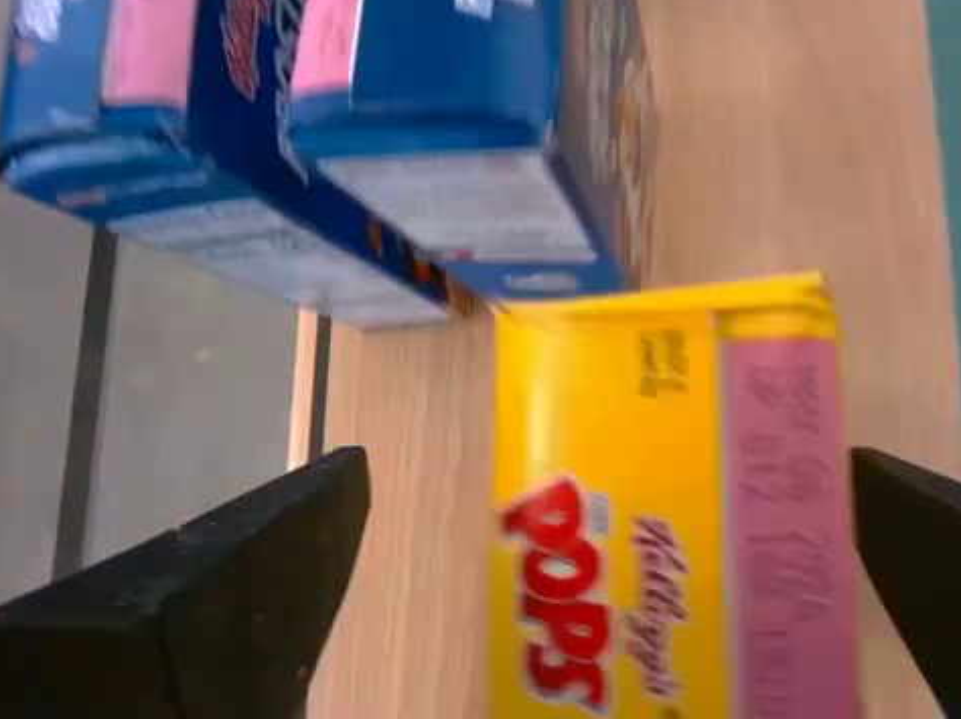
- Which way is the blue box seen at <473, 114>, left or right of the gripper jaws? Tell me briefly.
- To center on the blue box seen at <473, 114>, the arm must translate left.
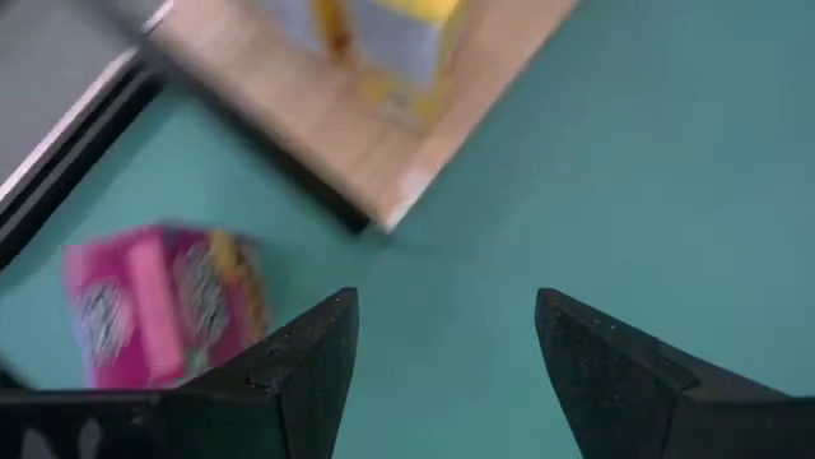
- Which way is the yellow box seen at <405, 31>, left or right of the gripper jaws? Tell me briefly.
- To center on the yellow box seen at <405, 31>, the arm must translate left.
